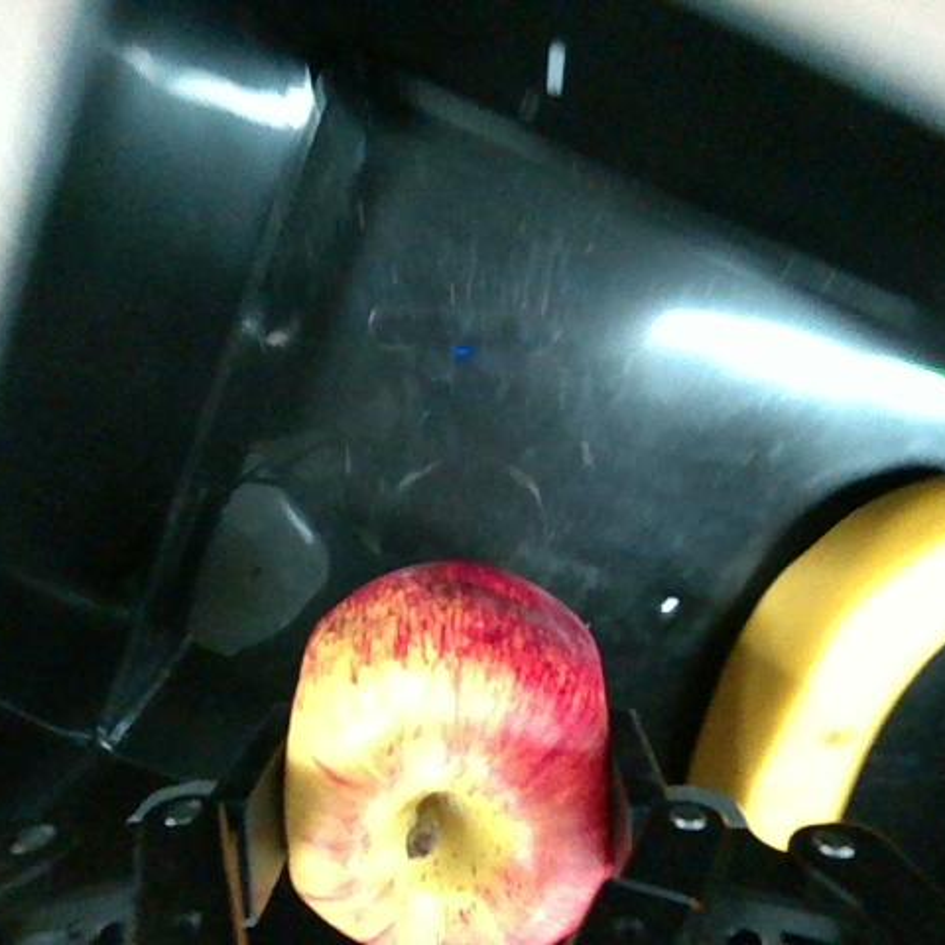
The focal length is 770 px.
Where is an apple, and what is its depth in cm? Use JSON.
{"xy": [447, 747], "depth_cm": 12.8}
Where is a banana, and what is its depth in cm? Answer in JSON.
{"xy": [938, 552], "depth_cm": 19.8}
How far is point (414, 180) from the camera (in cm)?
21.0
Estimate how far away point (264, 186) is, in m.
0.203
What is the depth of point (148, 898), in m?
0.089
